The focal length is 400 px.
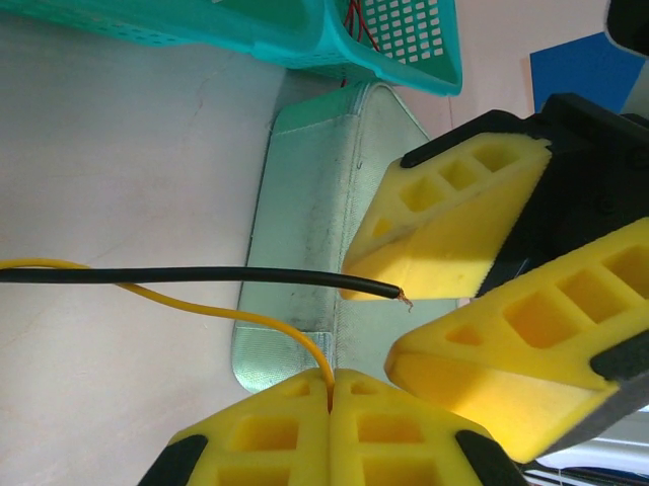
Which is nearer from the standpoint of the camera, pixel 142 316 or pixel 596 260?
pixel 596 260

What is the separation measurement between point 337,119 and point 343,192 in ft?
0.193

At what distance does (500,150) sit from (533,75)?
2.385 feet

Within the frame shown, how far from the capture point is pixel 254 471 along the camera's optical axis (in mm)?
60

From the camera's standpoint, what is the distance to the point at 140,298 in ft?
0.781

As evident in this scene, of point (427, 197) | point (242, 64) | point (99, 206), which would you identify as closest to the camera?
point (427, 197)

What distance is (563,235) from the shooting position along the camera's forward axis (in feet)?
0.429

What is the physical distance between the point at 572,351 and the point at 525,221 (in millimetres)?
60

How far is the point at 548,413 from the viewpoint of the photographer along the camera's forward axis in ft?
0.237

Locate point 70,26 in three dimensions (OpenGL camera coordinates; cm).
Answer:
(-13.4, 11.4, -20.8)

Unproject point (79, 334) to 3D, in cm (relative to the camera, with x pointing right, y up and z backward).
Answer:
(-13.0, -4.9, -21.0)

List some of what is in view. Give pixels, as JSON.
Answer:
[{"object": "yellow cable", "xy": [204, 307]}]

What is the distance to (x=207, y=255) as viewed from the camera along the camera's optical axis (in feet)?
0.914

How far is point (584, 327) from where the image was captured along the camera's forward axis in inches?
2.96

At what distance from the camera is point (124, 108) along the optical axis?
0.236 m

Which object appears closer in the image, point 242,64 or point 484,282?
point 484,282

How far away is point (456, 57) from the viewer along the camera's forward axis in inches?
16.84

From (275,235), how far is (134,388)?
0.434 ft
